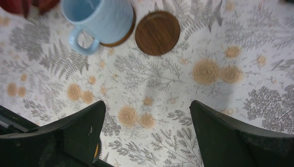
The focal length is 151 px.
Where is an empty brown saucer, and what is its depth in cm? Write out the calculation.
Position in the image: (157, 33)
Edge pixels: (143, 52), (171, 14)
Span in pixels = √((171 - 143)² + (52 - 14)²) = 47 px
Physical span ≈ 8.9 cm
Depth = focal length × physical span / span in pixels = 151 × 8.9 / 47 = 28.6 cm
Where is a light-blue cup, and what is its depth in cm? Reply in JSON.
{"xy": [100, 18], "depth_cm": 23.6}
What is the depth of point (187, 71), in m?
0.28
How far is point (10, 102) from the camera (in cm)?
41.2
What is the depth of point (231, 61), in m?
0.26
